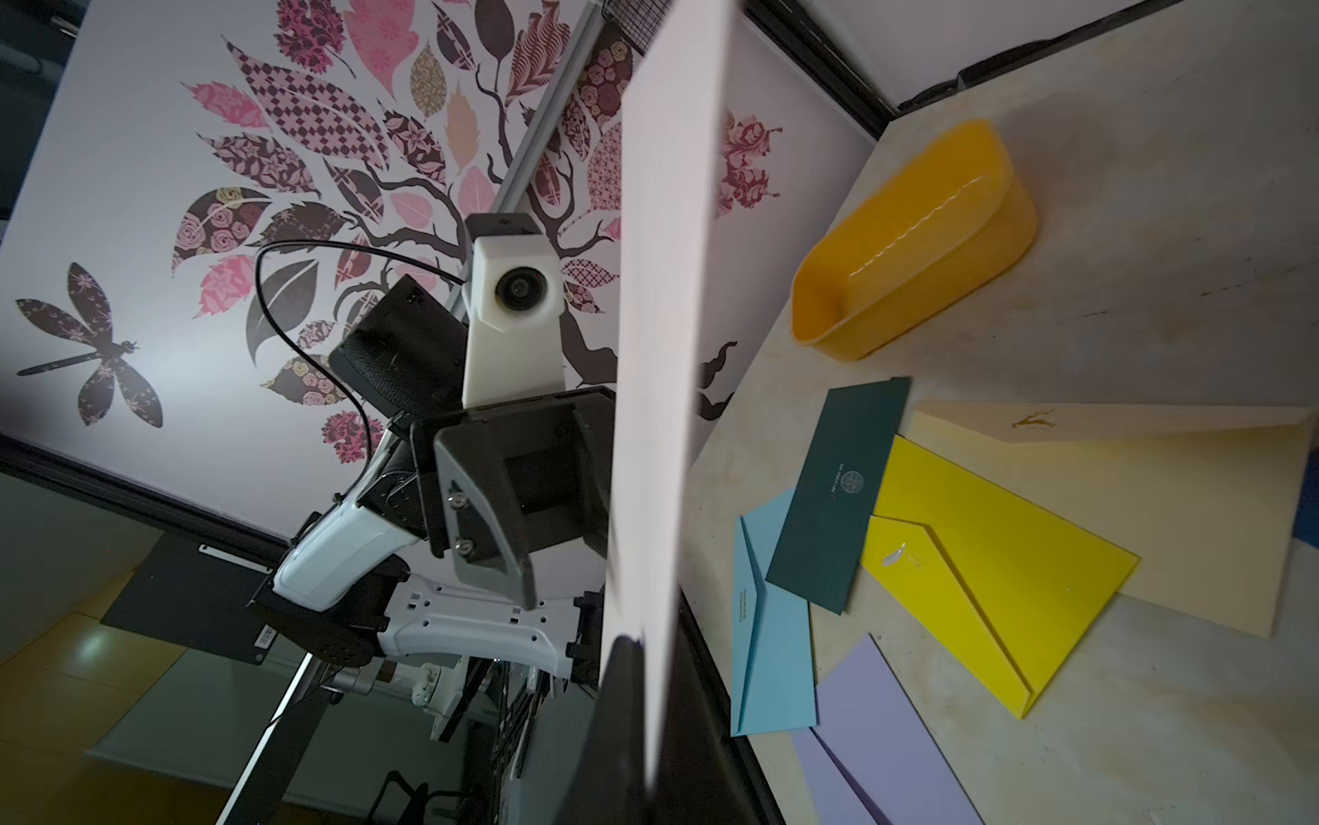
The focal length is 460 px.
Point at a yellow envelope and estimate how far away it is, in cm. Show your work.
Position in the image: (1005, 579)
Edges: (923, 625), (1019, 497)
Span in pixels = √((1019 − 923)² + (625 − 497)²) = 160 px
Real span ≈ 10.9 cm
Distance = focal length × real span ÷ span in pixels = 460 × 10.9 ÷ 160 = 31.3 cm
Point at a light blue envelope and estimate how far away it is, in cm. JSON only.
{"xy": [771, 614], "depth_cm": 47.5}
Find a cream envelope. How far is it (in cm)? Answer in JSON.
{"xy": [1179, 482], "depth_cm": 25.9}
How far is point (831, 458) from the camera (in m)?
0.503
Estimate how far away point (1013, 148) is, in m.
0.475
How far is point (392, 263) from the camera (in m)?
0.660
